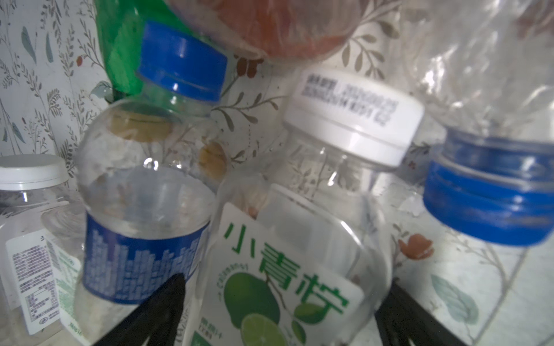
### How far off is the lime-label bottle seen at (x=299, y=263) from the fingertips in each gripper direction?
7 millimeters right, then 36 millimeters up, then 19 millimeters back

